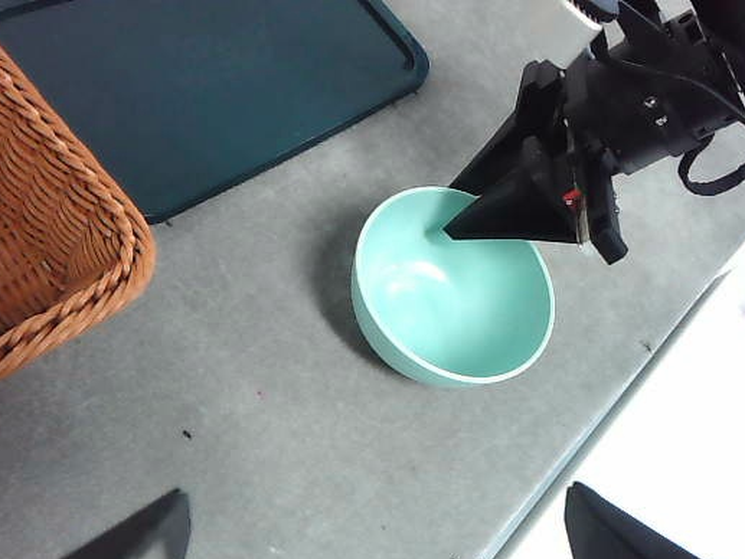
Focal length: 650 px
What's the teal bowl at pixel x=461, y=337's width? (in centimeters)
11.7
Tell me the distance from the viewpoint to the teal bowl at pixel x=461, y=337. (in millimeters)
400
